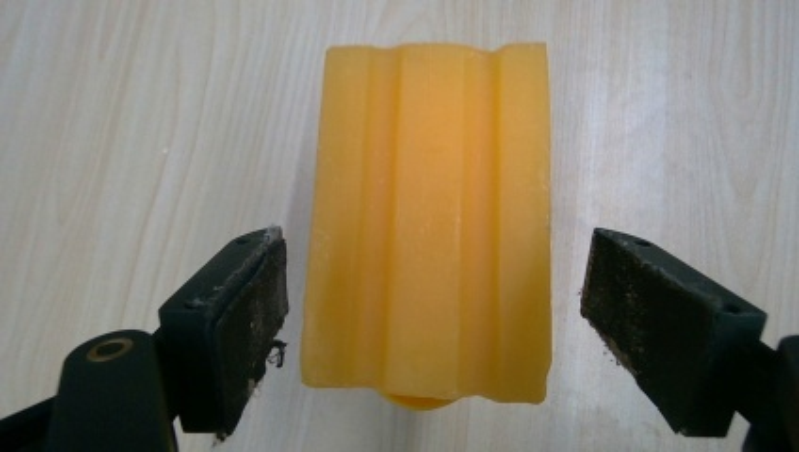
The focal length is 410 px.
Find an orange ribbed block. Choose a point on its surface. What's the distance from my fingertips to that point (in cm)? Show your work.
Where the fingertips would meet: at (434, 253), depth ~ 11.4 cm
Orange ribbed block: at (428, 326), depth ~ 11.5 cm
Ahead = object depth - fingertip depth = 11.5 - 11.4 = 0.1 cm
Right of the fingertips ~ -0.1 cm
Down from the fingertips ~ 2.1 cm
Distance = sqrt(ahead**2 + right**2 + down**2) = sqrt(0.1**2 + (-0.1)**2 + 2.1**2) = 2.1 cm
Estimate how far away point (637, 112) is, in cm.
20.6
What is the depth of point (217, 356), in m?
0.065
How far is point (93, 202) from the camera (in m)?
0.230
